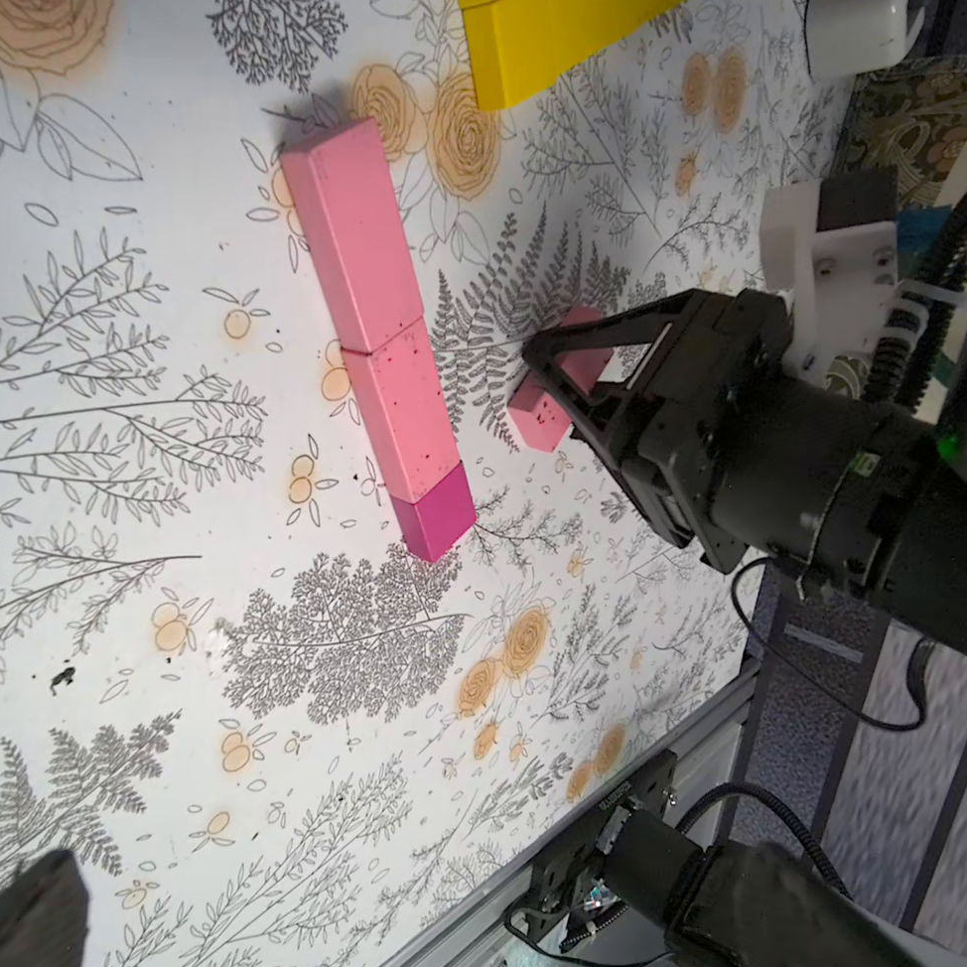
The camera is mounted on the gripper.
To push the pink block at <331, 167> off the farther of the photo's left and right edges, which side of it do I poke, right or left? left
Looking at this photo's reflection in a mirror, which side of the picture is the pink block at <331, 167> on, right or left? right
